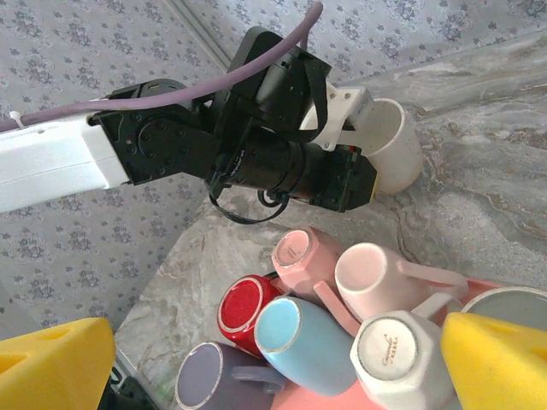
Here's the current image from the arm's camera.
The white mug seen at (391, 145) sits 35.5cm from the camera.
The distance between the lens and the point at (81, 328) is 8.2cm.
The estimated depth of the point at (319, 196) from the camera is 33.7cm.
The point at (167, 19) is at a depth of 81.1cm.
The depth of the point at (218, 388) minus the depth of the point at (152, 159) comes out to 10.5cm.
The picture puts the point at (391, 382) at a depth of 22.6cm.
